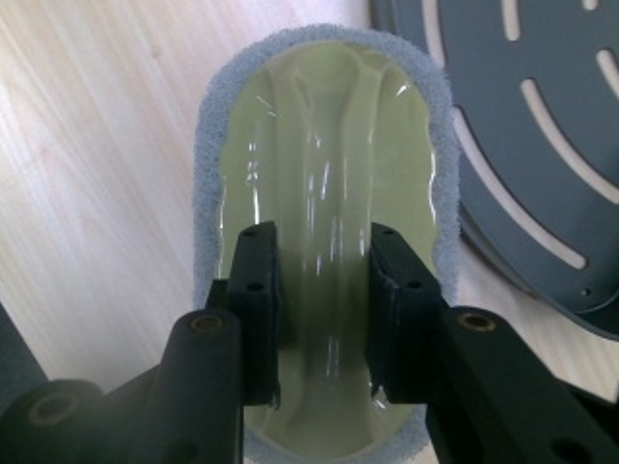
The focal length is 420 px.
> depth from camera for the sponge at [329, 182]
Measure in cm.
Maybe 9 centimetres.
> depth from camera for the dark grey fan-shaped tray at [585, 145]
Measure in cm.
Maybe 24 centimetres.
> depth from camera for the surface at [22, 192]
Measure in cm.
Maybe 22 centimetres.
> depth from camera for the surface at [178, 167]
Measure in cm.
Maybe 23 centimetres.
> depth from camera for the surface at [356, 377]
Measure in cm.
Maybe 9 centimetres.
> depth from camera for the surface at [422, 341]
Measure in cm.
Maybe 8 centimetres.
